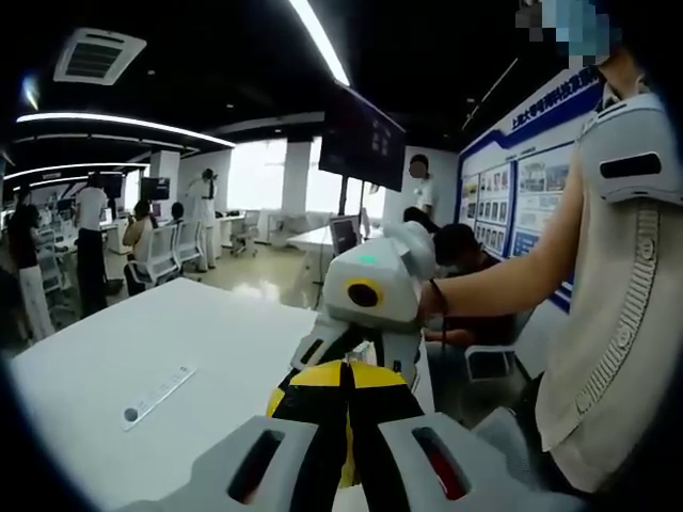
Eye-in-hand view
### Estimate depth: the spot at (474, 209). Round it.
315 cm

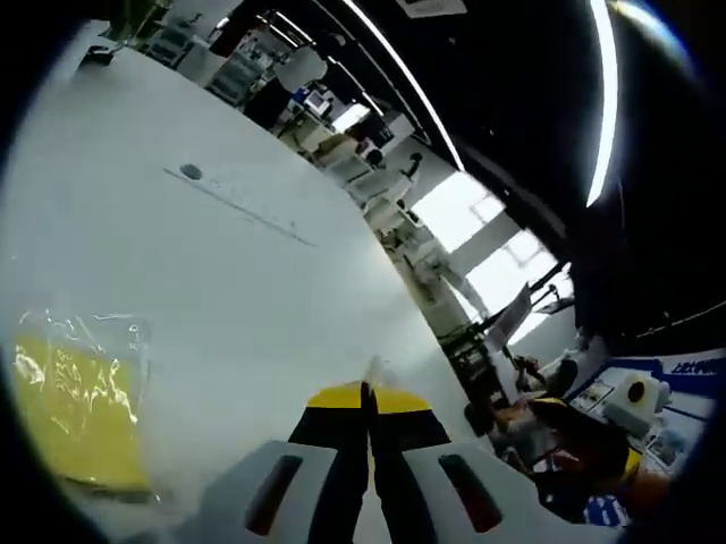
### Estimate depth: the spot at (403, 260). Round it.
480 cm

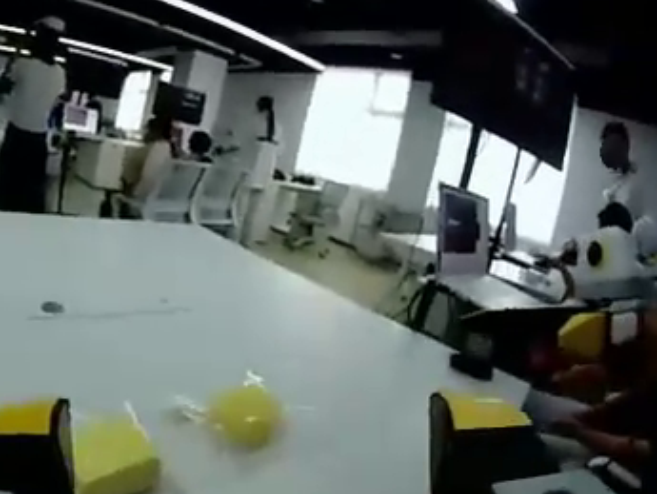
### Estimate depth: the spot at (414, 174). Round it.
513 cm

